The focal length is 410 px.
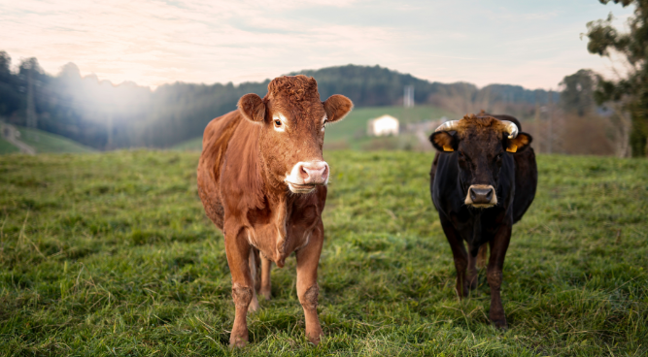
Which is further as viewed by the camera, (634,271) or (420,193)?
(420,193)

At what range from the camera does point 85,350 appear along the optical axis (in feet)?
10.6

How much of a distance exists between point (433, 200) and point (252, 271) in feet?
8.12

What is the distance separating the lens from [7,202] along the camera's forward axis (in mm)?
7553

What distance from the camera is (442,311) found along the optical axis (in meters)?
4.16

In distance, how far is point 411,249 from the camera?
244 inches

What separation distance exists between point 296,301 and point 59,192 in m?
7.05

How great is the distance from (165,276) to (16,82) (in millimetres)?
22184

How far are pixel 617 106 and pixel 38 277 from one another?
10768 mm

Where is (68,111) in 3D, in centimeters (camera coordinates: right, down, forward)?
(-1700, -450, 2717)

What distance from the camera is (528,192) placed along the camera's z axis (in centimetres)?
540

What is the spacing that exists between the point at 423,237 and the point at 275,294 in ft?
10.3

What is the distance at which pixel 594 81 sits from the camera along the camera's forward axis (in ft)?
27.0

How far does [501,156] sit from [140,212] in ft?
21.2

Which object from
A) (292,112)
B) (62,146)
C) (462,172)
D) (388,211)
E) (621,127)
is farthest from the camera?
(62,146)

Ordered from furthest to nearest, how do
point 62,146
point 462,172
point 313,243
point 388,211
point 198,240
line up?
1. point 62,146
2. point 388,211
3. point 198,240
4. point 462,172
5. point 313,243

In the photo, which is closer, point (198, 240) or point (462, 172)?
point (462, 172)

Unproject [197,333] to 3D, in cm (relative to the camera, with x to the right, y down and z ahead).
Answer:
(-110, 135, 356)

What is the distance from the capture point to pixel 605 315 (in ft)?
12.6

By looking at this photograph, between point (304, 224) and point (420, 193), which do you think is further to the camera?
point (420, 193)

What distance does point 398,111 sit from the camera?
1215 inches

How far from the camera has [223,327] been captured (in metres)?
3.85

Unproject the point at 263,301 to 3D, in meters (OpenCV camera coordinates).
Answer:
(-0.67, 1.37, 4.57)
